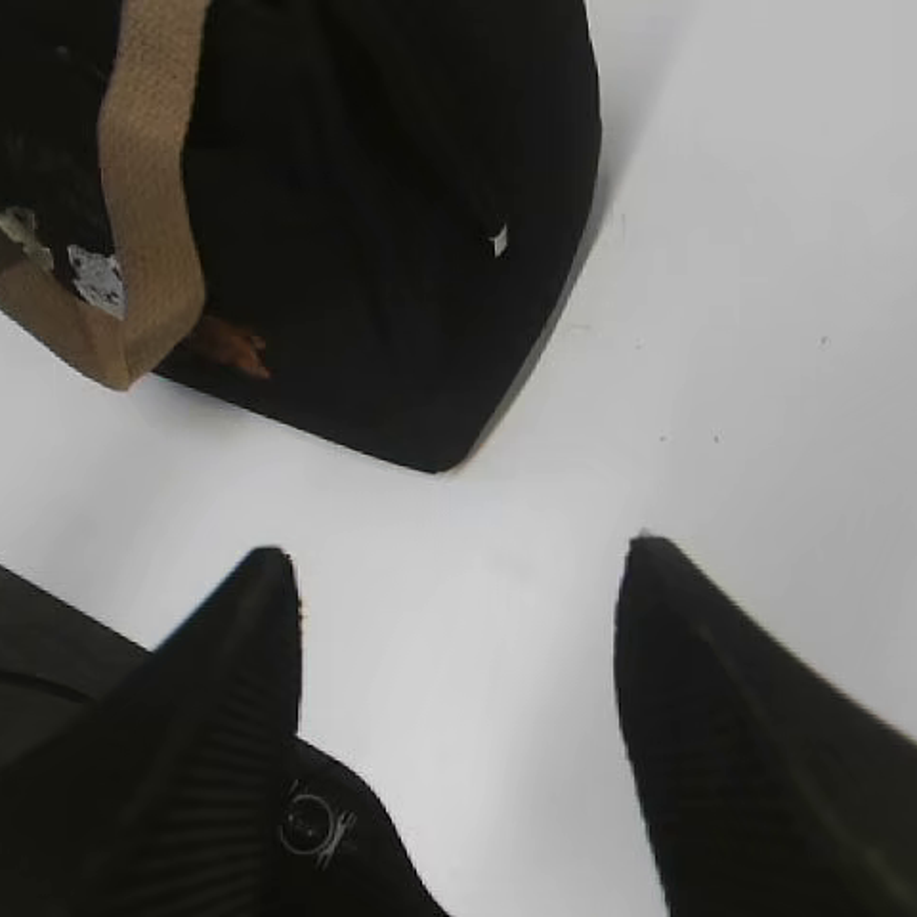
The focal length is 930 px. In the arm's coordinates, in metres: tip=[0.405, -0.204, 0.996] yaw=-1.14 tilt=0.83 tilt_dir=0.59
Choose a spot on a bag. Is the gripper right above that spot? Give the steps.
Bag: at (304, 209)
Where the gripper would land: (561, 735)
Gap right in the picture ~ -0.048 m
Gap up in the picture ~ 0.116 m
Picture right, in the arm's axes = (cos(yaw), sin(yaw)) = (cos(-1.14), sin(-1.14)) = (0.418, -0.909)
Picture up, in the arm's axes = (-sin(yaw), cos(yaw)) = (0.909, 0.418)
Move = gap right * picture right + gap up * picture up = -0.048 * (0.418, -0.909) + 0.116 * (0.909, 0.418) = (0.085, 0.092) m
Goal = tip + move = (0.405, -0.204) + (0.085, 0.092) = (0.490, -0.112) m
Length of the move = sqrt(0.085**2 + 0.092**2) = 0.125 m
Lined up (within 0.02 m)? 0.125 >= 0.02, so no
